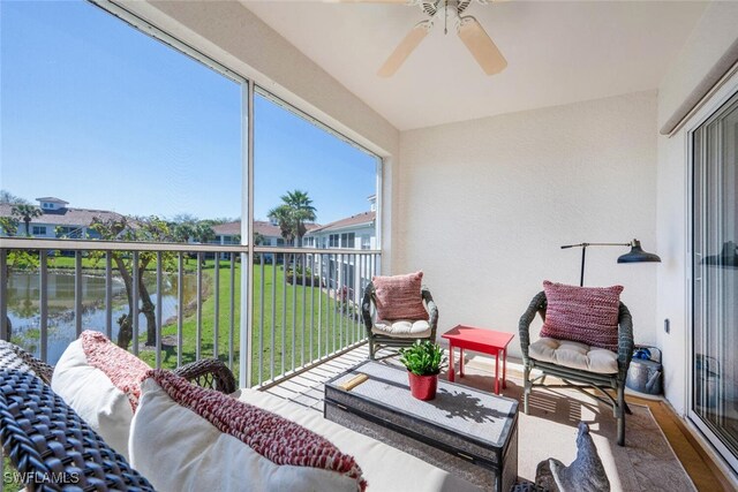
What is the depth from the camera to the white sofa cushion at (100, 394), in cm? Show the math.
Edge pixels: (87, 330), (128, 460)
Physical size across the view ≈ 34.6 cm
Size in the image = sqrt((128 - 87)^2 + (460 - 330)^2) = 136 px
Focal length ≈ 310 px
Depth = focal length * physical size / size in the image = 310 * 34.6 / 136 = 78.9 cm
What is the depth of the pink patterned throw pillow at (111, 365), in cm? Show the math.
Edge pixels: (81, 333), (140, 395)
Physical size across the view ≈ 23.6 cm
Size in the image = sqrt((140 - 81)^2 + (395 - 333)^2) = 86 px
Depth = focal length * physical size / size in the image = 310 * 23.6 / 86 = 85.1 cm
